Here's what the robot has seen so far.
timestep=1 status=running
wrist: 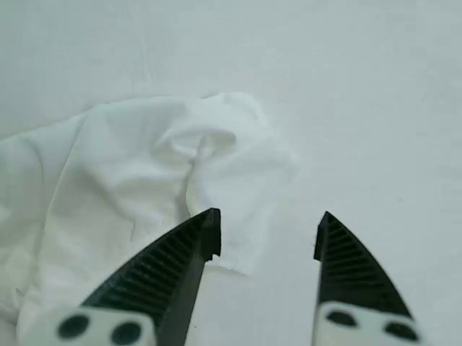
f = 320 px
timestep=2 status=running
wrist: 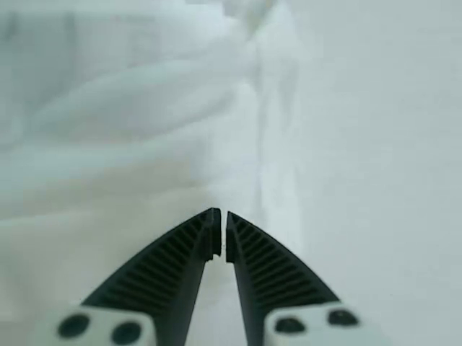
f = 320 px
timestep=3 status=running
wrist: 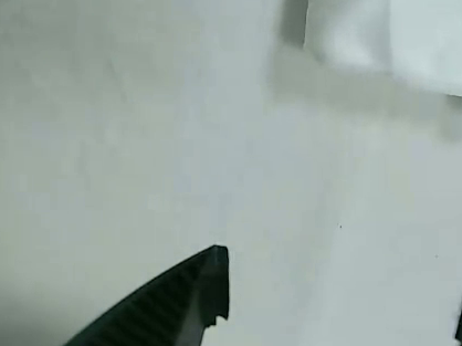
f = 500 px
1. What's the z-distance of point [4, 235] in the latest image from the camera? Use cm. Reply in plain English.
The distance between the lens and point [4, 235] in the latest image is 25.7 cm.
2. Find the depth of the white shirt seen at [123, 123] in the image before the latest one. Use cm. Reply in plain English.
The camera sees the white shirt seen at [123, 123] in the image before the latest one at a depth of 16.8 cm.
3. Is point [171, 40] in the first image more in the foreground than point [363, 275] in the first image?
no
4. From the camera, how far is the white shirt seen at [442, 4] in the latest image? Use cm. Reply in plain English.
In camera coordinates, the white shirt seen at [442, 4] in the latest image has a depth of 21.8 cm.
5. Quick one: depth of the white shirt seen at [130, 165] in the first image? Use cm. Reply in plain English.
The white shirt seen at [130, 165] in the first image appears at a camera distance of 27.3 cm.
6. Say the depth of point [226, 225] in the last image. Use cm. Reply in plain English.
Point [226, 225] in the last image sits 25.9 cm from the camera.
